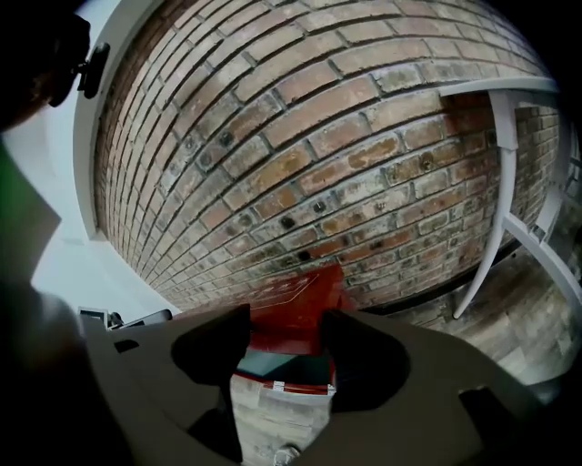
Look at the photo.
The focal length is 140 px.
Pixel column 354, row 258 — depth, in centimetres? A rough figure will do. 37 centimetres.
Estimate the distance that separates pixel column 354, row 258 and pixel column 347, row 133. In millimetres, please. 314 millimetres.
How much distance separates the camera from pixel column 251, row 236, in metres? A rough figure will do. 0.38 metres.
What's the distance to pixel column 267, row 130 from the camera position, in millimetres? 227 millimetres.
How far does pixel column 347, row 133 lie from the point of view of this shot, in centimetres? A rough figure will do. 21 centimetres.
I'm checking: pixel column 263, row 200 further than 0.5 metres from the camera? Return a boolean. False
